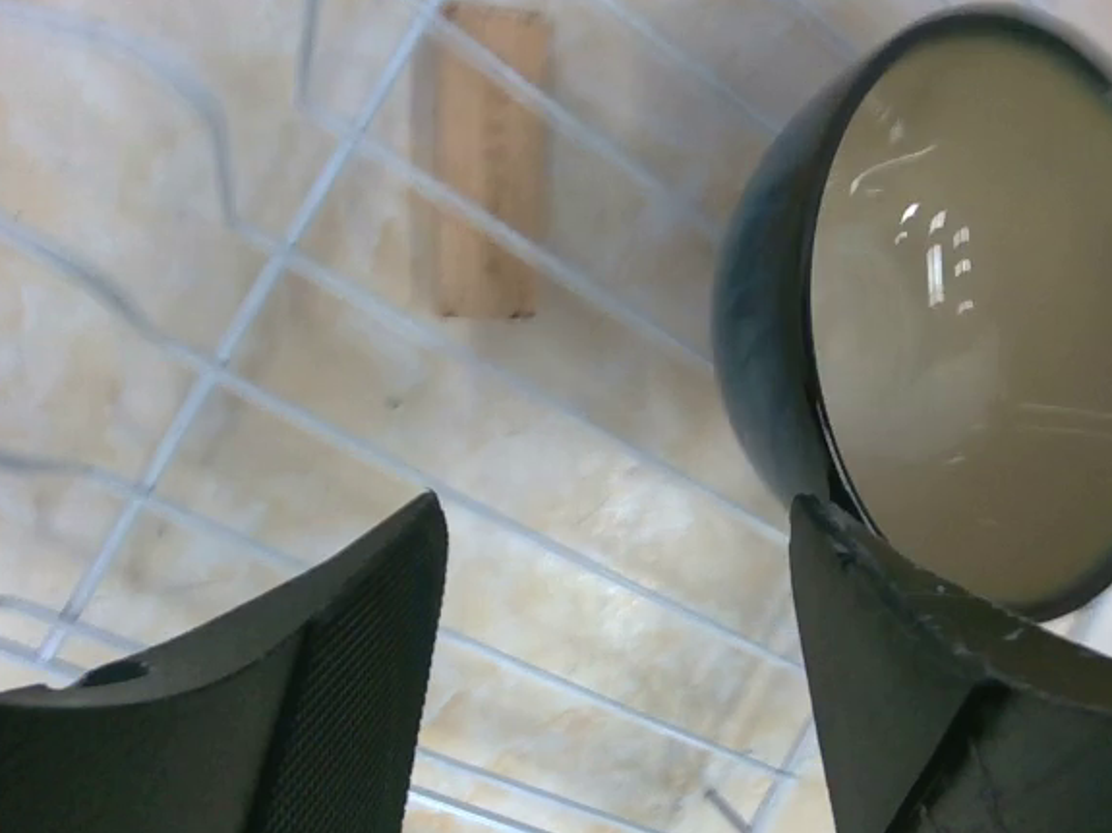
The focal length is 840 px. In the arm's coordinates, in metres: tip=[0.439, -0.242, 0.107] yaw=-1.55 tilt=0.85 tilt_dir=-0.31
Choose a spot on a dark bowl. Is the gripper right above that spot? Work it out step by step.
Dark bowl: at (994, 379)
Going straight down, the gripper lands at: (508, 452)
Gap right in the image ≈ 0.094 m
Gap up in the image ≈ 0.023 m
Image right, in the arm's axes = (cos(yaw), sin(yaw)) = (cos(-1.55), sin(-1.55)) = (0.021, -1.000)
Image up, in the arm's axes = (-sin(yaw), cos(yaw)) = (1.000, 0.021)
Move = gap right · image right + gap up · image up = 0.094 · (0.021, -1.000) + 0.023 · (1.000, 0.021) = (0.025, -0.094) m
Target = tip + move = (0.439, -0.242) + (0.025, -0.094) = (0.464, -0.336) m
Length of the move = √(0.025² + (-0.094)²) = 0.097 m
Lined up (within 0.02 m)? 0.097 ≥ 0.02, so no
